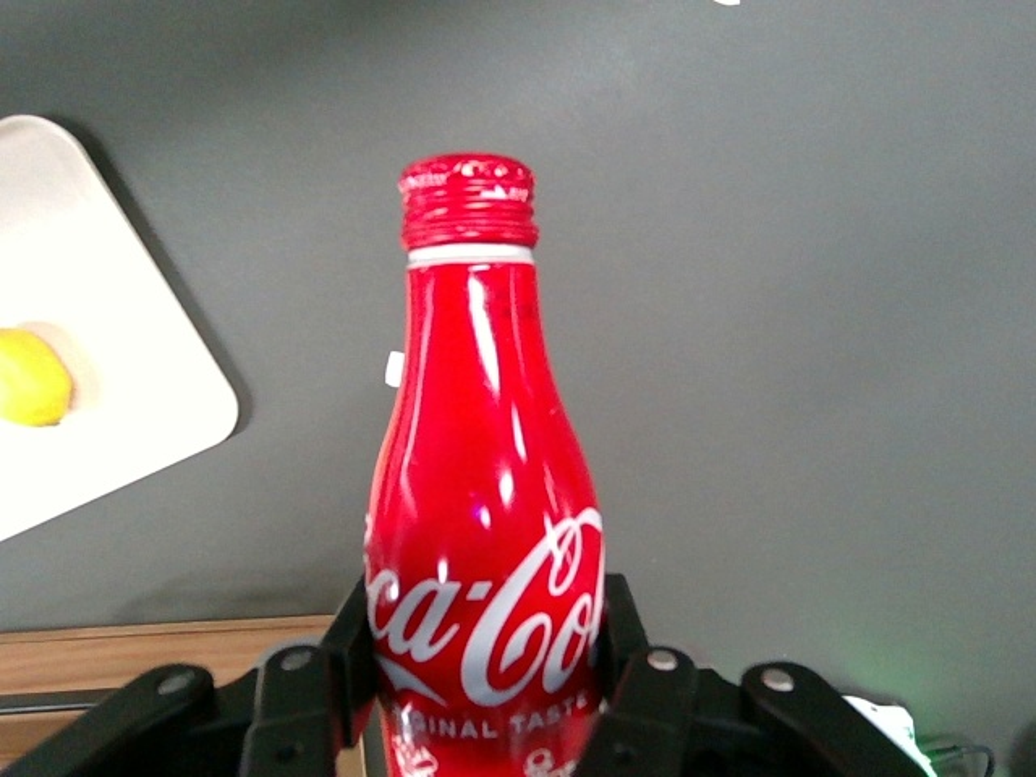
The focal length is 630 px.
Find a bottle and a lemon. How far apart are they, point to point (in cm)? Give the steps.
Bottle: pixel (483, 541), depth ~ 11.1 cm
Lemon: pixel (34, 376), depth ~ 45.1 cm
Offset across the image ~ 35.3 cm
Depth offset = 45.1 - 11.1 = 34.0 cm
Total distance = sqrt(offset across the image**2 + depth offset**2) = sqrt(35.3**2 + 34.0**2) = 49.0 cm
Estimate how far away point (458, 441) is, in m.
0.114
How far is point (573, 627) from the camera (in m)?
0.117
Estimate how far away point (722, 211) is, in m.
0.495
